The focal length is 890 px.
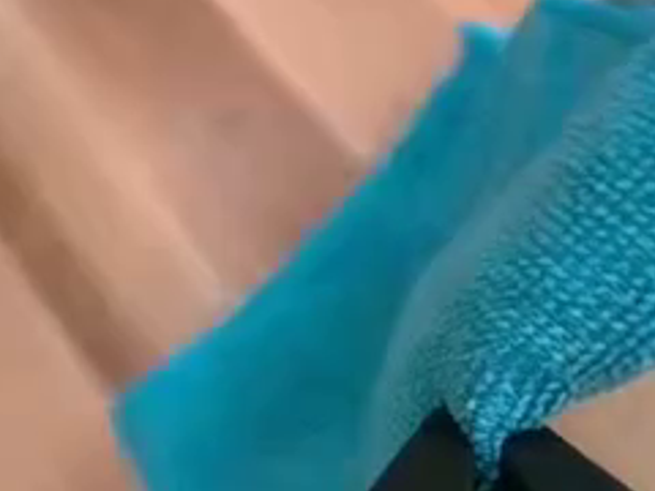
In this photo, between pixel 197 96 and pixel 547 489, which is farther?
pixel 197 96

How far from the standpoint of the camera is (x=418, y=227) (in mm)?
207

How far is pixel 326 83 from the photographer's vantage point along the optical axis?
0.23 m

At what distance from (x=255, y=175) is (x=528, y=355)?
13.6 cm

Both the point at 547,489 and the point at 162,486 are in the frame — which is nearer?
the point at 547,489

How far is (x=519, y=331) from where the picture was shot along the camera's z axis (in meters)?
0.10

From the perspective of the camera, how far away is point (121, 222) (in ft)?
0.77

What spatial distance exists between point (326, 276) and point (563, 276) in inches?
4.40

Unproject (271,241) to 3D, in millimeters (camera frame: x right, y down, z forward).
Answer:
(-13, -1, 222)

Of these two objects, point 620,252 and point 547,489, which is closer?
point 547,489

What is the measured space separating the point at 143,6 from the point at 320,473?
0.14 m

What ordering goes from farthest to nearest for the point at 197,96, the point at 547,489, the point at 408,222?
the point at 197,96 → the point at 408,222 → the point at 547,489

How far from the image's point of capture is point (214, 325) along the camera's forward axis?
8.67 inches

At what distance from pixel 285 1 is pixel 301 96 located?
0.03 metres

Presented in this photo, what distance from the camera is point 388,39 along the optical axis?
0.749 ft

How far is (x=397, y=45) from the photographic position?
0.23 m

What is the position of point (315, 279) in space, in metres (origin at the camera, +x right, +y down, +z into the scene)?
(-0.002, 0.008, 0.213)

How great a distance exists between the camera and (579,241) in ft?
0.34

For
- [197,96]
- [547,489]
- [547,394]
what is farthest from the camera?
[197,96]

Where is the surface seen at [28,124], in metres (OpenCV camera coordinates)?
(-0.079, -0.032, 0.248)

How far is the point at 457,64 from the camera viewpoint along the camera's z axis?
0.22m

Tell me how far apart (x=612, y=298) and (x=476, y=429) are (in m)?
0.02

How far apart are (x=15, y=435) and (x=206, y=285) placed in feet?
0.20
